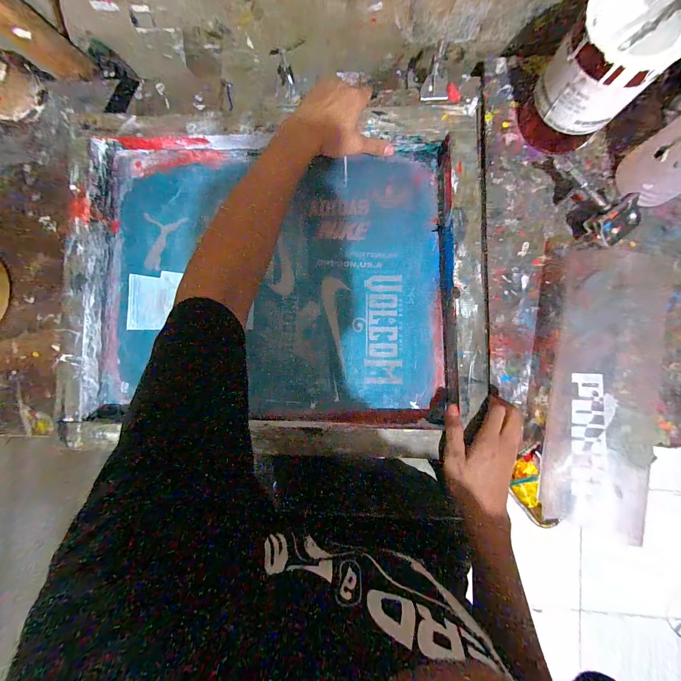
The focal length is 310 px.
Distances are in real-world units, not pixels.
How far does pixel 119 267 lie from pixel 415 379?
0.475m

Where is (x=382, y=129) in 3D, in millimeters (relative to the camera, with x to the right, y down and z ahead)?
(59, -292, 426)

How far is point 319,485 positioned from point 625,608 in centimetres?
143.2

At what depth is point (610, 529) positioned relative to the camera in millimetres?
1096

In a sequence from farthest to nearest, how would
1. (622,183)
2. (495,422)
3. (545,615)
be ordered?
1. (545,615)
2. (622,183)
3. (495,422)

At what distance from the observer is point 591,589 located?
1090mm

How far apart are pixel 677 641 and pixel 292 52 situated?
77.14 inches

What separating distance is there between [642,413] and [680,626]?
128.6 centimetres

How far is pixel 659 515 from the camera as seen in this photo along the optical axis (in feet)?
3.619

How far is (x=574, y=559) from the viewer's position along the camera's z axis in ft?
3.407

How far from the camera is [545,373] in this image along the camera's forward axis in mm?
424

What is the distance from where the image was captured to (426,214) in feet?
1.478

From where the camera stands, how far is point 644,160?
0.393 meters

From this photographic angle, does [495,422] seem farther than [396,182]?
No

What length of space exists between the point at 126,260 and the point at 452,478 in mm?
552

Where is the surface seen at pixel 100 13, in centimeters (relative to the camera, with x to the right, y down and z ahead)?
(-34.6, -47.1, 44.3)

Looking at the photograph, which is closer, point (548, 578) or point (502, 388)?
point (502, 388)

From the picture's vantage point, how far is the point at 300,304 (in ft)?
1.469

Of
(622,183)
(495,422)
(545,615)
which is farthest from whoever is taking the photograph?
(545,615)

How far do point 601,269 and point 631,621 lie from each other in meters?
1.385

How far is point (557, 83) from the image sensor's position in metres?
0.369

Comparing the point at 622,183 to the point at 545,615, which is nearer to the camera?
the point at 622,183

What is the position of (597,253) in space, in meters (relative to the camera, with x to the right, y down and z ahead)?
(0.369, -0.125, 0.440)
